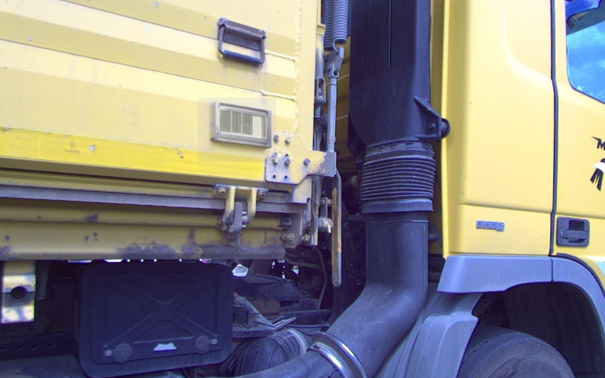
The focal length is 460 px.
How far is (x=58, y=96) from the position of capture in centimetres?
124

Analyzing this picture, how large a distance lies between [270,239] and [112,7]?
2047mm

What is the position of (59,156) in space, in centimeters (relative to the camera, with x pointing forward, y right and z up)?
(122, -65, 8)

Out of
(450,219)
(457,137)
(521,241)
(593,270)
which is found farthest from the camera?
(593,270)

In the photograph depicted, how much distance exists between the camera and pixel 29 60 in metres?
1.18

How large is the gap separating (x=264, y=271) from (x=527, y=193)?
198 centimetres

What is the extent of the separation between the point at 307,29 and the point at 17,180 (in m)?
0.84

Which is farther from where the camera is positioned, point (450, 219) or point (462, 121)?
point (462, 121)

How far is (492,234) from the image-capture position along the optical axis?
1.63 metres

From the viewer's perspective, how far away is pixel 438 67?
1.64 metres

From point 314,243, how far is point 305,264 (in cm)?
15

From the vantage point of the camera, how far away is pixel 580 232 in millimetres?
2025

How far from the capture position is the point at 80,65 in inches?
50.0

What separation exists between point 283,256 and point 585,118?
1.69 metres

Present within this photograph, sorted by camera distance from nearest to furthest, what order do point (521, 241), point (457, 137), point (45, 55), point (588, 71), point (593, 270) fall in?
point (45, 55) → point (457, 137) → point (521, 241) → point (588, 71) → point (593, 270)

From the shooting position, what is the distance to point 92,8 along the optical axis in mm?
1015

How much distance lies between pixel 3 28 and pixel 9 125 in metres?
0.23

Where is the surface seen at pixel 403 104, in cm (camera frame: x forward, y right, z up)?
(176, 37, 30)

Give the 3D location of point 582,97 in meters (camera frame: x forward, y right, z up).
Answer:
(2.08, 1.22, 0.38)

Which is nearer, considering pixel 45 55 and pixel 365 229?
pixel 45 55

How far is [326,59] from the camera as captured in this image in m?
1.31

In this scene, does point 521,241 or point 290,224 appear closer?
point 521,241

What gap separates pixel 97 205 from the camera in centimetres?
112
